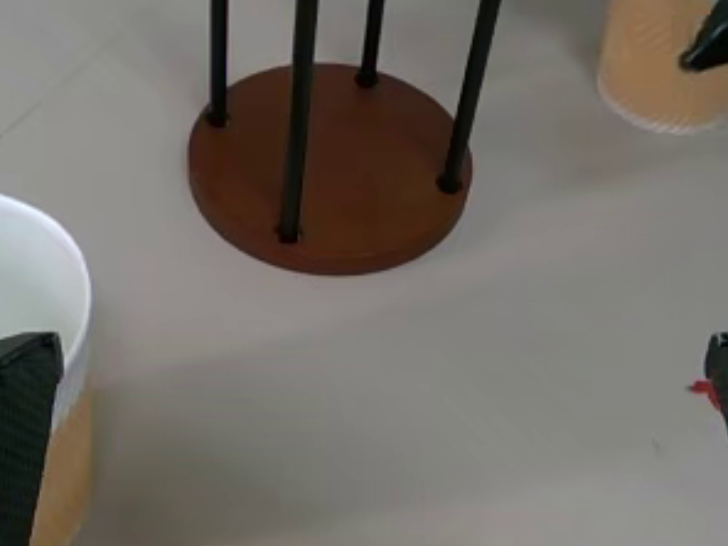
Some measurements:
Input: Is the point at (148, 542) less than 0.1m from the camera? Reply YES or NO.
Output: NO
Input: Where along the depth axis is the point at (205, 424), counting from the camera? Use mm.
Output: 293mm, roughly.
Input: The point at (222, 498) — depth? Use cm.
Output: About 28cm from the camera.
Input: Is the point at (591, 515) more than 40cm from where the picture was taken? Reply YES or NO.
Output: NO
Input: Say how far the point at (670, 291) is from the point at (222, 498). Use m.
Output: approx 0.17m
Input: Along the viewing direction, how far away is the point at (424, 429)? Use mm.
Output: The point at (424, 429) sits about 299mm away.
